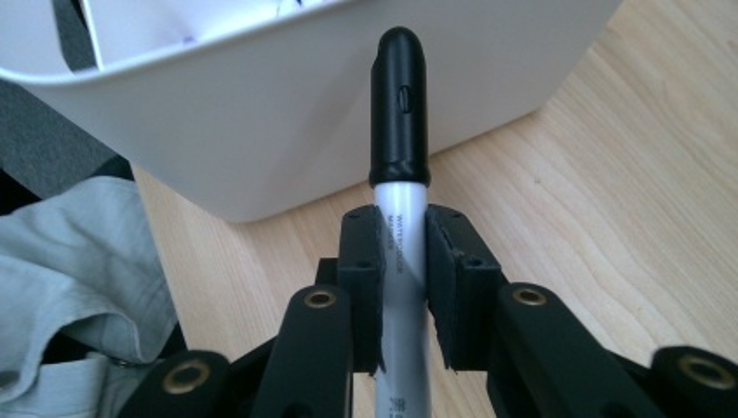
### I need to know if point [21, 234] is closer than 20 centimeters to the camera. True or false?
false

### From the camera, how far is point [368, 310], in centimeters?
Approximately 7.9 centimeters.

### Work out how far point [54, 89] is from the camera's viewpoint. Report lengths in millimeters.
Around 93 millimeters.

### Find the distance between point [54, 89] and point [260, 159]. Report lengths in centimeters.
7.0 centimeters or so.

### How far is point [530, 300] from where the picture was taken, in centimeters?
I'd say 7.3 centimeters.

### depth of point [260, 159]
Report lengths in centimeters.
Somewhere near 15.3 centimeters.

